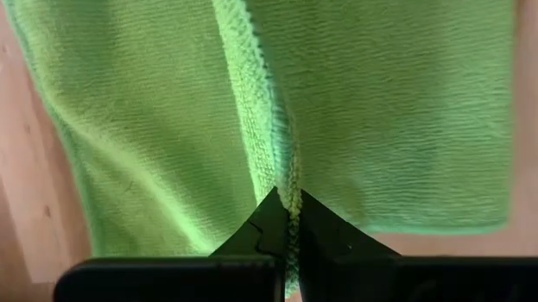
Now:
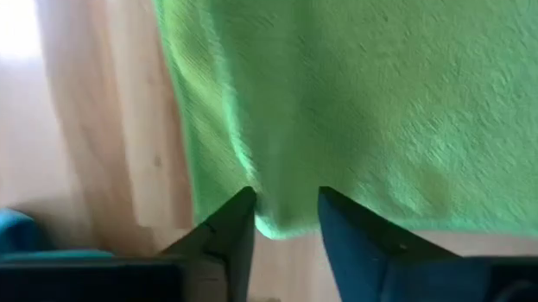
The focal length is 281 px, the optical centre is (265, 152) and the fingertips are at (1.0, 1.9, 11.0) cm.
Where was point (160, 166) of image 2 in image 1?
[50, 216]
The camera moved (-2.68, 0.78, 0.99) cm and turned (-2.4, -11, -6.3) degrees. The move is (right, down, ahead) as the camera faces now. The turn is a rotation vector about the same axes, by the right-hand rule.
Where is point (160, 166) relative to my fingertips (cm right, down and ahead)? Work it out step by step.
Match in image 1: (50, 216)
Lens distortion: small
With the camera's turn undone = (50, 216) rotated by (2.4, 11, 6.3) degrees = (122, 179)
Shift in x = 122 − 160 = -38 px
Pixels from centre = 122 − 265 = -143 px
Depth = (focal length × move right − pixels from centre × move ahead) ÷ shift = (281 × (-2.68) − (-143) × 0.99) ÷ (-38) = (-753.08 − (-141.57)) ÷ (-38) = -611.51 ÷ (-38) = 16.1 cm
Right of the camera = (x − centre x) × depth ÷ focal length = (160 − 265) × 16.1 ÷ 281 = -6.0 cm
Down from the camera = (y − centre y) × depth ÷ focal length = (166 − 152) × 16.1 ÷ 281 = 0.8 cm
Offset = (right, down, depth) − fingertips = (-6.0, 0.8, 16.1) − (1.0, 1.9, 11.0) = (-7.0, -1.1, 5.1) cm
Between the fingers? no
